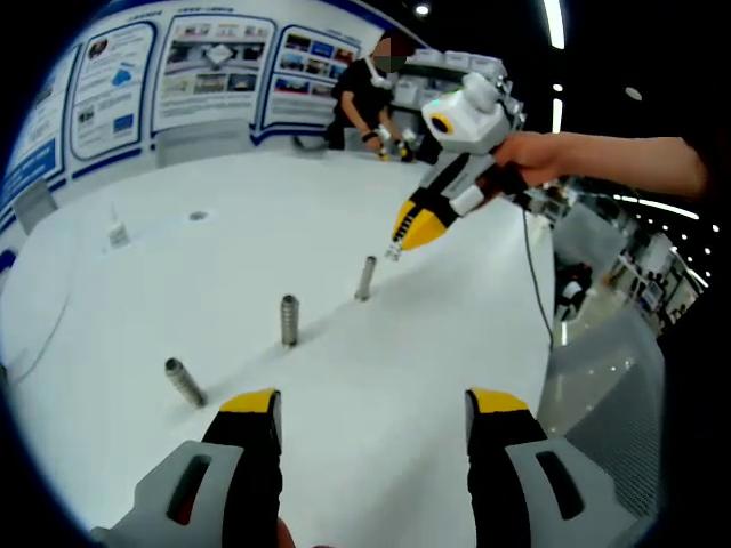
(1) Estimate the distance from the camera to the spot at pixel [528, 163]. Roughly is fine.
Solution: 20 centimetres.
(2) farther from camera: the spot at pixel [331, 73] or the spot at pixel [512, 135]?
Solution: The spot at pixel [331, 73].
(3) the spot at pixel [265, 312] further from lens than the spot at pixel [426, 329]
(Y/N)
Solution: N.
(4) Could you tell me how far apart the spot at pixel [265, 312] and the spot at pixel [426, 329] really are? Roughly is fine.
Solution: 19 centimetres.
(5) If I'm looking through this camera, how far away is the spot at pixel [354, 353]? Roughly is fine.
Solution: 23 centimetres.
